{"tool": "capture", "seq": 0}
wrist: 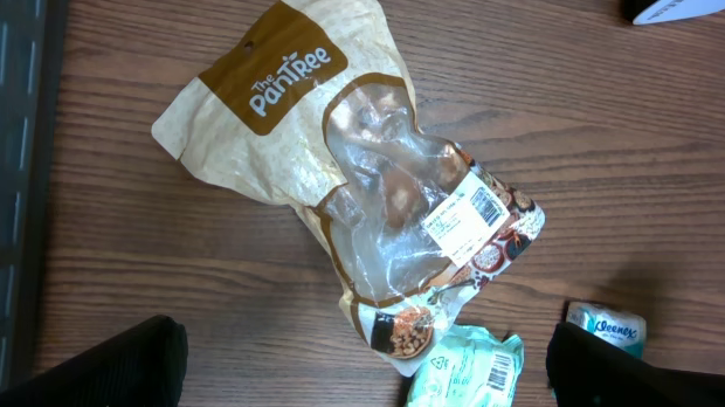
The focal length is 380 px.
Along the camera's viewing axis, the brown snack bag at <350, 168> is 22.5 centimeters out.
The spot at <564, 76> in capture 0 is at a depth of 27.7 centimeters.
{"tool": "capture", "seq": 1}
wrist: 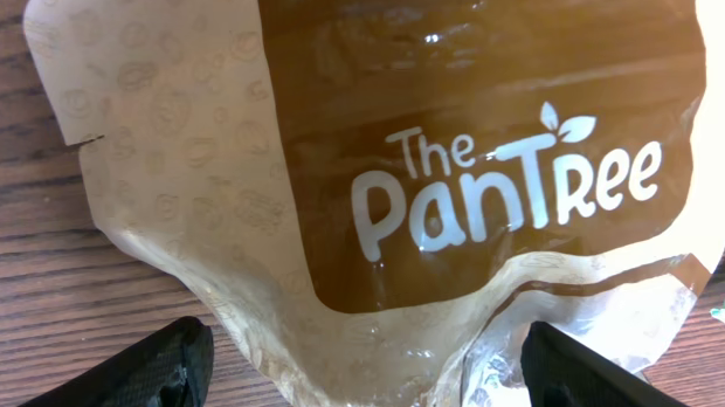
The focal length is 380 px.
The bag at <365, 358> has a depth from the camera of 8.8 centimeters.
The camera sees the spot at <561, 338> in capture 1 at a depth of 8.1 centimeters.
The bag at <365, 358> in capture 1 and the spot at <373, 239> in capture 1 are 2.9 centimeters apart.
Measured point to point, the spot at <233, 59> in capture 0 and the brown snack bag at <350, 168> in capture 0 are 9.2 centimeters apart.
